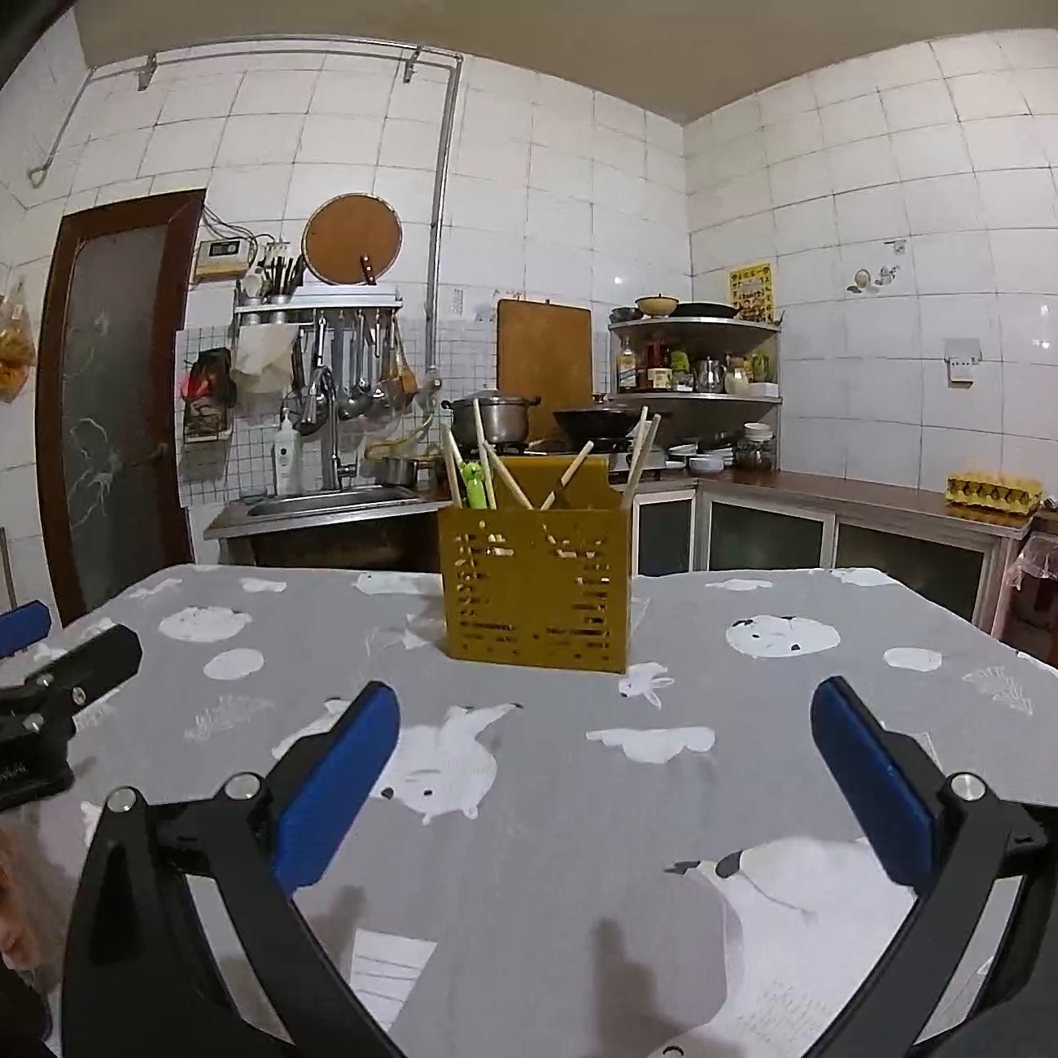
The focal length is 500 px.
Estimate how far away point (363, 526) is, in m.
1.201
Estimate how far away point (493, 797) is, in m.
0.242
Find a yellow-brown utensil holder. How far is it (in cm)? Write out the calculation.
Position in the image: (535, 585)
Edges: (443, 589), (629, 589)
Span in pixels = 629 - 443 = 186 px
Actual span ≈ 15.3 cm
Distance = focal length * actual span / span in pixels = 500 * 15.3 / 186 = 41.1 cm
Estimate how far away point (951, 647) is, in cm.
39.3
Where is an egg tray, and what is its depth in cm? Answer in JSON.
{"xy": [973, 490], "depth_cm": 120.4}
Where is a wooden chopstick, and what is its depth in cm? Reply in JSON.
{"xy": [553, 490], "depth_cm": 44.8}
